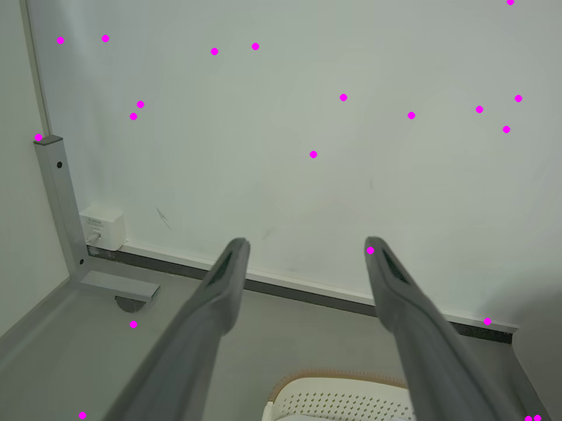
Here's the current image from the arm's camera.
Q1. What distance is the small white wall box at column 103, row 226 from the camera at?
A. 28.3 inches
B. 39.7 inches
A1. A

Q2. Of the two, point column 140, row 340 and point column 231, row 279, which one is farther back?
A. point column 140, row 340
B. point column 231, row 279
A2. A

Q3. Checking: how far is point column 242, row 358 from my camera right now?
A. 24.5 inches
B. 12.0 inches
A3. A

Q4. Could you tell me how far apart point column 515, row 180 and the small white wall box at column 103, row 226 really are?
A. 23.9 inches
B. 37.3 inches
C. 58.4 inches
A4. B

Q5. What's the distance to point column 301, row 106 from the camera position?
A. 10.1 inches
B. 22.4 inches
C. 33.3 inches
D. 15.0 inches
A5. B

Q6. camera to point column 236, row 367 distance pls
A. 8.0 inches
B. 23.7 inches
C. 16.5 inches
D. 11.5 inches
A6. B

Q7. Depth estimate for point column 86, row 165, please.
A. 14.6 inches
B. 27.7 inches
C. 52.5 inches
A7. B

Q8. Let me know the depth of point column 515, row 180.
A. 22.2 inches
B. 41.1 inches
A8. A

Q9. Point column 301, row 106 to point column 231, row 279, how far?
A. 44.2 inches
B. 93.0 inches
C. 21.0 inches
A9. C

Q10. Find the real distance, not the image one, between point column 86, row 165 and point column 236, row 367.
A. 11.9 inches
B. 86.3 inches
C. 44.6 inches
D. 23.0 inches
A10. D

